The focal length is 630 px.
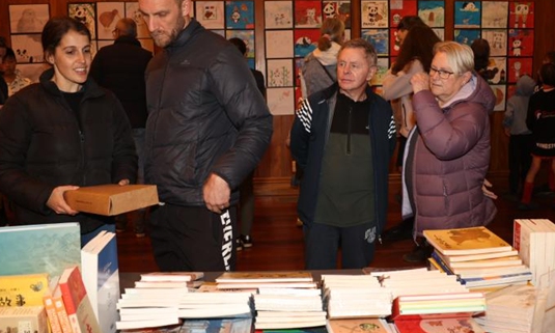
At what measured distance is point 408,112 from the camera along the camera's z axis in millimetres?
4819

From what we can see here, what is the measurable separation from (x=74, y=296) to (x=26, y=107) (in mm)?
1158

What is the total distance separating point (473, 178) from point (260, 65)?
175 inches

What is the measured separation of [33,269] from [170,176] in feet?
2.86

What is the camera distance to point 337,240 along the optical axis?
3014 millimetres

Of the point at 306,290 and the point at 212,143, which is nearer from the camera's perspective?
the point at 306,290

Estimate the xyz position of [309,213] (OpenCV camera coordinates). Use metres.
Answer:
(0.15, 0.22, 2.98)

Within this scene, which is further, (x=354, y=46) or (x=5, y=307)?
(x=354, y=46)

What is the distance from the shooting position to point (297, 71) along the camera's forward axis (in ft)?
23.2

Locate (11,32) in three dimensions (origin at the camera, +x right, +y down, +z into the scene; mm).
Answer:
(-2814, -1419, 6817)

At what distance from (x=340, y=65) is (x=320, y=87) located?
201 centimetres

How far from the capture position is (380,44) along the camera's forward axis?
7058 millimetres

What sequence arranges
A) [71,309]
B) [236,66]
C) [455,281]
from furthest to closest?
[236,66] > [455,281] > [71,309]

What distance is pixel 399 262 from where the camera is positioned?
15.0 ft

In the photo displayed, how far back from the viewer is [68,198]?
2.16 m

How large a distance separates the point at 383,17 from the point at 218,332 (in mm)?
5912

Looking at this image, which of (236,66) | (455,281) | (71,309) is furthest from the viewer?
(236,66)

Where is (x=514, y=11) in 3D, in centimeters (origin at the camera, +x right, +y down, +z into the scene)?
(269, -176, 710)

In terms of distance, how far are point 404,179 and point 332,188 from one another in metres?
0.38

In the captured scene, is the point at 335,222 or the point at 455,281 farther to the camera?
the point at 335,222

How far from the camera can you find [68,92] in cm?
252

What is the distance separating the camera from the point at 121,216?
5.69 m

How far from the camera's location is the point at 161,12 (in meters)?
2.36
